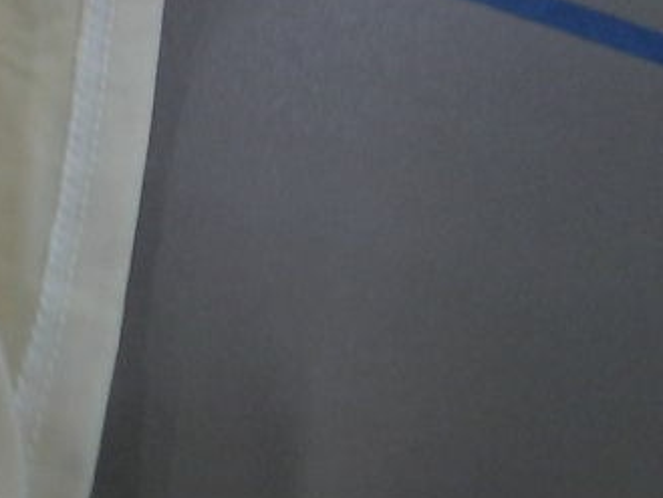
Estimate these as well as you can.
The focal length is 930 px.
distance camera to the point at (x=121, y=226): 8 inches
the point at (x=462, y=240) vs the point at (x=119, y=172) nearer camera: The point at (x=119, y=172)
the point at (x=387, y=337) distance from viewpoint: 9 inches
the point at (x=351, y=65) camera distance: 10 inches
sensor-to-point at (x=391, y=283) distance: 9 inches
the point at (x=492, y=367) camera depth: 10 inches
